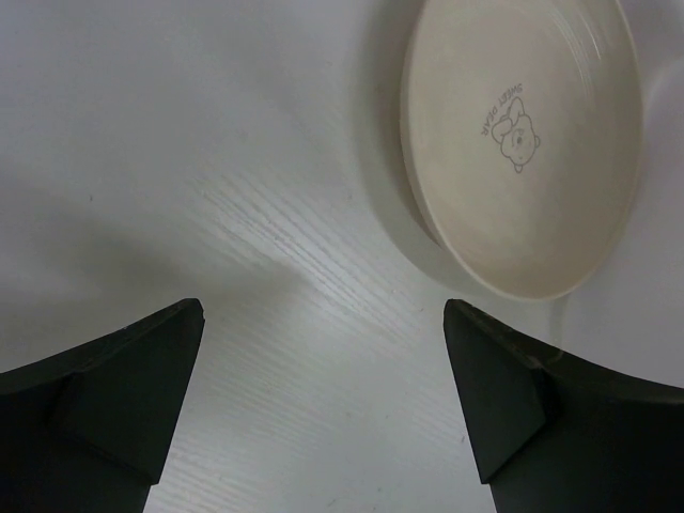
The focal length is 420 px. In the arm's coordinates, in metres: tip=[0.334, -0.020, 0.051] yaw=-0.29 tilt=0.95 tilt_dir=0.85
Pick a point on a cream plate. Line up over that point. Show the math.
Cream plate: pixel (524, 151)
Spot straight below the gripper: (282, 294)
Offset right in the picture ≈ 0.155 m
Offset up in the picture ≈ 0.076 m
Picture right, in the arm's axes = (cos(yaw), sin(yaw)) = (cos(-0.29), sin(-0.29)) = (0.958, -0.286)
Picture up, in the arm's axes = (-sin(yaw), cos(yaw)) = (0.286, 0.958)
Move = offset right · picture right + offset up · picture up = 0.155 · (0.958, -0.286) + 0.076 · (0.286, 0.958) = (0.170, 0.028) m
Goal = tip + move = (0.334, -0.020) + (0.170, 0.028) = (0.504, 0.008) m
Distance to move = √(0.170² + 0.028²) = 0.172 m
Lined up before the move (within 0.02 m)? 0.172 ≥ 0.02, so no
